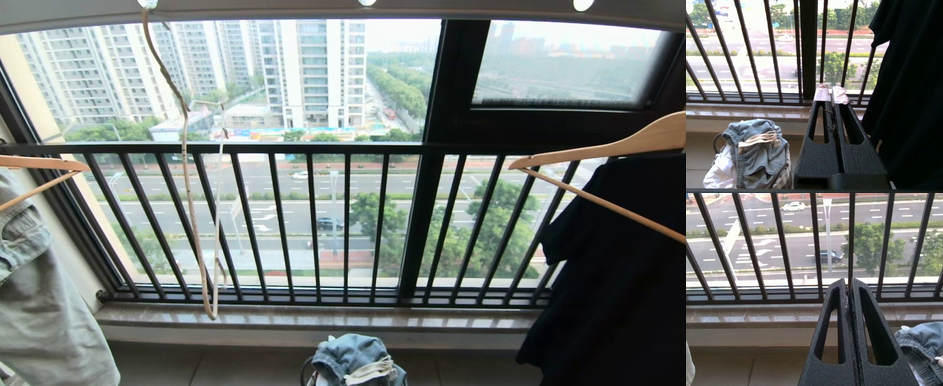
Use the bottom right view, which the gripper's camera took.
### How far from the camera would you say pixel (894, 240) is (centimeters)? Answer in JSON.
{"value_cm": 114.2}

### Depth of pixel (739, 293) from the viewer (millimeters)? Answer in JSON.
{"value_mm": 1326}

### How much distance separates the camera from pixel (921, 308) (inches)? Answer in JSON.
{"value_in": 50.5}

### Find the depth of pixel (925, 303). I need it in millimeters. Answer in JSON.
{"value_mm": 1298}

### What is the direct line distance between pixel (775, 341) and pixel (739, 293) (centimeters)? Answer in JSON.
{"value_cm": 30.7}

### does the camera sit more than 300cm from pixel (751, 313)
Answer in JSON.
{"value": false}

